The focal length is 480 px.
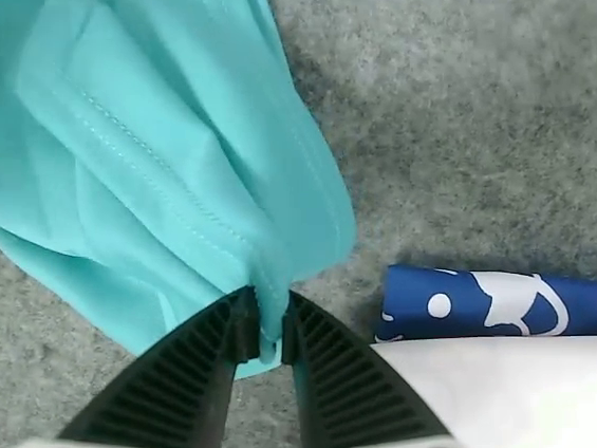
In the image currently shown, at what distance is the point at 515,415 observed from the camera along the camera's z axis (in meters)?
0.185

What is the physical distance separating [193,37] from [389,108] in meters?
0.079

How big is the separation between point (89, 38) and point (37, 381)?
0.163m

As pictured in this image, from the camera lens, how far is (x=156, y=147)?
0.157 m

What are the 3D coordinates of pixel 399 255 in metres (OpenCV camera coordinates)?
(0.045, 0.014, 0.213)

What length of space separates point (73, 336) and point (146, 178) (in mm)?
108

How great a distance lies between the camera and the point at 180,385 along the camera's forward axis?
9.3 cm

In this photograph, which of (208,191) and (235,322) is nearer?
(235,322)

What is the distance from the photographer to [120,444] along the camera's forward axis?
0.252ft

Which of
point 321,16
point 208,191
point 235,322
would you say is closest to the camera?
point 235,322

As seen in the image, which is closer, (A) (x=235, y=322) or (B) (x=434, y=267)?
(A) (x=235, y=322)

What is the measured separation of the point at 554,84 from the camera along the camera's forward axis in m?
0.189

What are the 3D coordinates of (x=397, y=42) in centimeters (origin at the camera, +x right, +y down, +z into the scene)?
(3.8, -6.9, 18.3)

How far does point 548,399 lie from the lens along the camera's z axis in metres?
0.185

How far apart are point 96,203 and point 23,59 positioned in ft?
0.184

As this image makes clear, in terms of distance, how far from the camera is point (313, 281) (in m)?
0.216

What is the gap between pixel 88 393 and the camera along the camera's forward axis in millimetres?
233

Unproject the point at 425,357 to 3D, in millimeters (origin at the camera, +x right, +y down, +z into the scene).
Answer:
(47, 49, 176)

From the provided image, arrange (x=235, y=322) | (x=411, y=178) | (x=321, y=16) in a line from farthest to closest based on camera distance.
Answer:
(x=411, y=178) → (x=321, y=16) → (x=235, y=322)

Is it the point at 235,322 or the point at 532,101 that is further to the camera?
the point at 532,101

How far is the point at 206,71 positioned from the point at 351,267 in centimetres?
10.4

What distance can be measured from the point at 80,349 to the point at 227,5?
16.6 centimetres

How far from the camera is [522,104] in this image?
0.629ft
